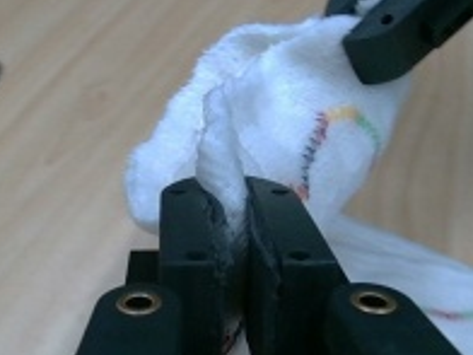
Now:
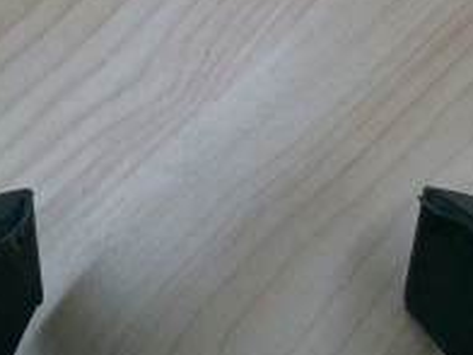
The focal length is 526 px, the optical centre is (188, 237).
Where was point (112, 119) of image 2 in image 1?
out of view
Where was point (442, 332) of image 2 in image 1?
on the gripper
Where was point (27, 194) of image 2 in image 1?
on the gripper
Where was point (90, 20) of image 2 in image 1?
out of view
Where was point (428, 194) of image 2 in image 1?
on the gripper
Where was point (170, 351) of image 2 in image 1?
out of view
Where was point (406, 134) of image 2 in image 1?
out of view
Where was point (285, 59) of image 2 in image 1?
out of view
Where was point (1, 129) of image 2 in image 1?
out of view
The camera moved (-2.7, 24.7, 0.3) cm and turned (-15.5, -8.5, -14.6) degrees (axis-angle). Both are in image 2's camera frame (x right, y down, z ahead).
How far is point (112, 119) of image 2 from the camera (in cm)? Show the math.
Same point in image 1: out of view, so can't triangulate
Depth ~ 12.4 cm
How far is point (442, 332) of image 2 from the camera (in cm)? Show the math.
Same point in image 1: it moves with the camera, so can't triangulate
Depth ~ 8.6 cm
